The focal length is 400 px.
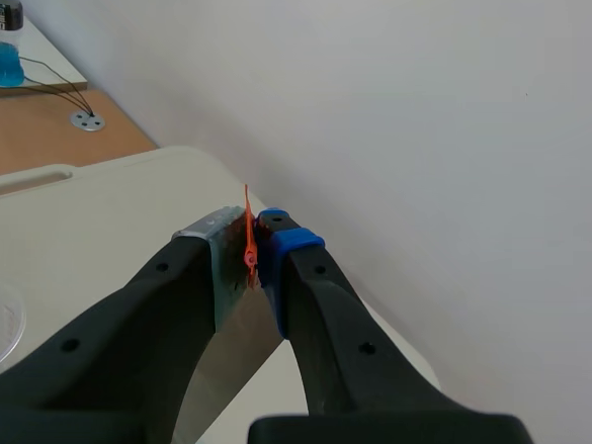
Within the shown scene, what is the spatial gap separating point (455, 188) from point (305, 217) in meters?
0.29

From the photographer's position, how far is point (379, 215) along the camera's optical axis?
2.201 ft

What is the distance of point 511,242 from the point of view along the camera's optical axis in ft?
1.85

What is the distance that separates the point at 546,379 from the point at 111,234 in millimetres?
661

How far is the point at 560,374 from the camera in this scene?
594 millimetres

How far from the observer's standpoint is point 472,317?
2.102 feet

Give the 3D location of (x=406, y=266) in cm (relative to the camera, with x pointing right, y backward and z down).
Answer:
(18.7, -67.7, 7.5)

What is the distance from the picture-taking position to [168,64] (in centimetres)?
83.1

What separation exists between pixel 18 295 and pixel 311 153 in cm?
48.1

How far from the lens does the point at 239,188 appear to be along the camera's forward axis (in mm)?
631

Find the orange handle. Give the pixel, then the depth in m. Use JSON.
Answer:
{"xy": [250, 234], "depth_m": 0.126}

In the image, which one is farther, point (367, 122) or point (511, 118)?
point (367, 122)

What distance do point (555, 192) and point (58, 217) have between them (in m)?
0.62

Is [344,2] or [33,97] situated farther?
[33,97]

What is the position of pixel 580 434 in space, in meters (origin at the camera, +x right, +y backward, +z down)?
(0.434, -0.608, 0.324)

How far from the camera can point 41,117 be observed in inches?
33.67

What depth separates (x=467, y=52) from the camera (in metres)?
0.51

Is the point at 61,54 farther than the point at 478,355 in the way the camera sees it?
Yes
